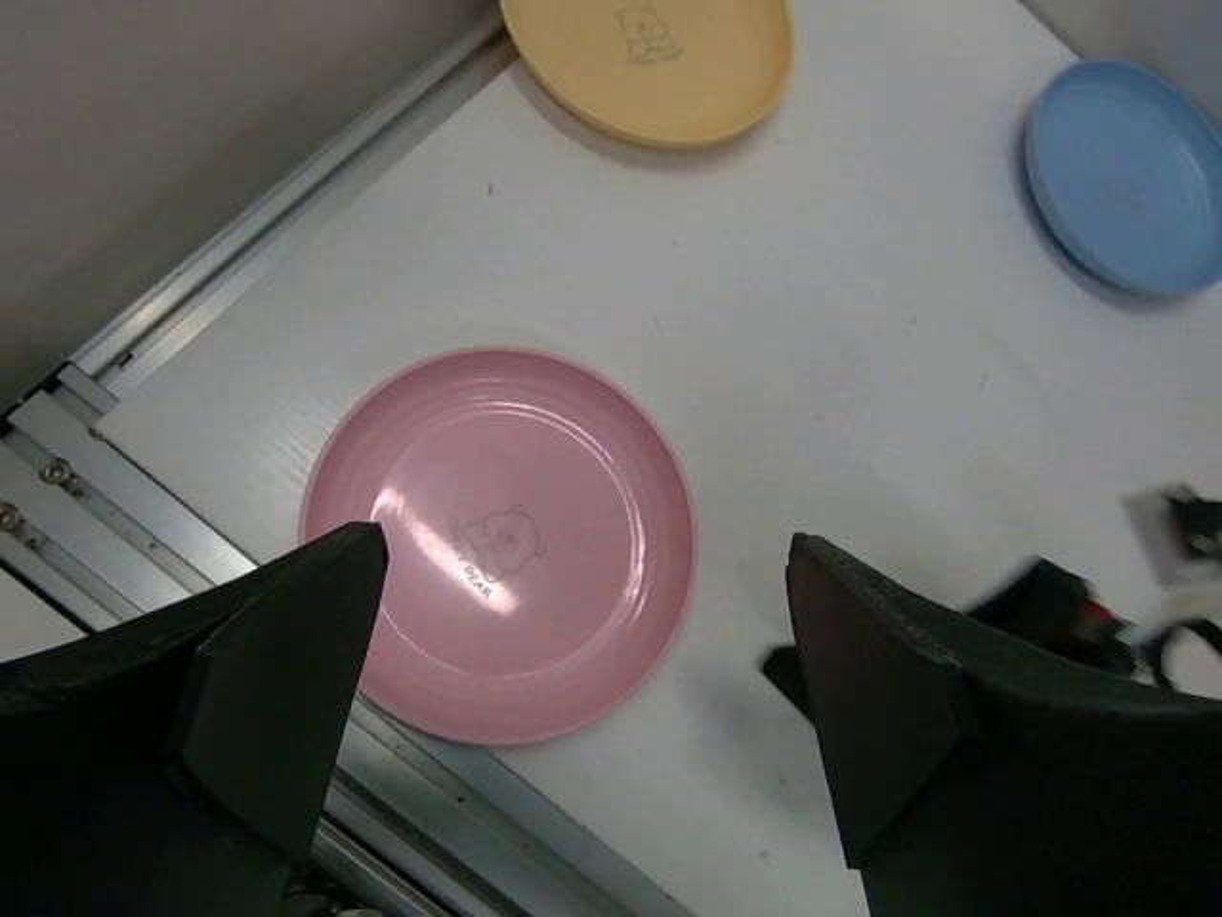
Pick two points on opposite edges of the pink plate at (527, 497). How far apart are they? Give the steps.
True size ≈ 19.7 cm
Opposite edges: (434, 360), (578, 724)
Apparent size = √((578 - 434)² + (724 - 360)²) = 391 px
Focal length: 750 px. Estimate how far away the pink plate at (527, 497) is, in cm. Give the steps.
Depth = focal length · true size / apparent size = 750 · 19.7 / 391 = 37.8 cm
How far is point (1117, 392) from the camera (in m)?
0.54
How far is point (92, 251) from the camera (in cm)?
36.4
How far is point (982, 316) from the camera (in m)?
0.52
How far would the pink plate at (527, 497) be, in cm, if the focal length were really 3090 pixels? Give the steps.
Depth = focal length · true size / apparent size = 3090 · 19.7 / 391 = 155.7 cm
